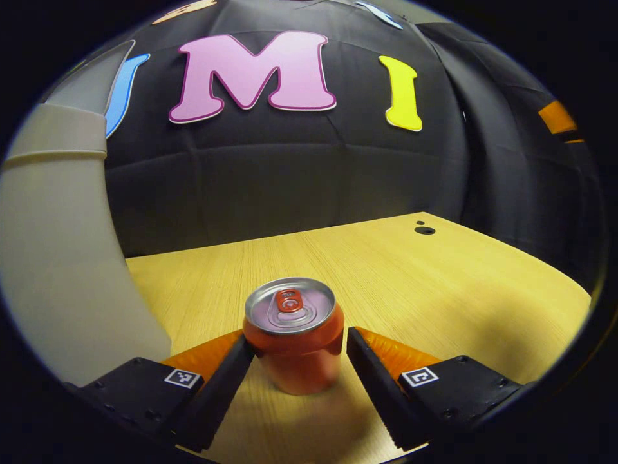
Let me know the depth of the spot at 391,251.
Answer: Roughly 393mm
Let me know the depth of the spot at 354,226.
Answer: Roughly 546mm
Let me know the depth of the spot at 140,327.
Answer: Roughly 124mm
Let me know the depth of the spot at 448,365.
Answer: Roughly 61mm
Let me know the depth of the spot at 385,183.
Answer: Roughly 527mm
Let me know the depth of the spot at 426,343.
Answer: Roughly 168mm
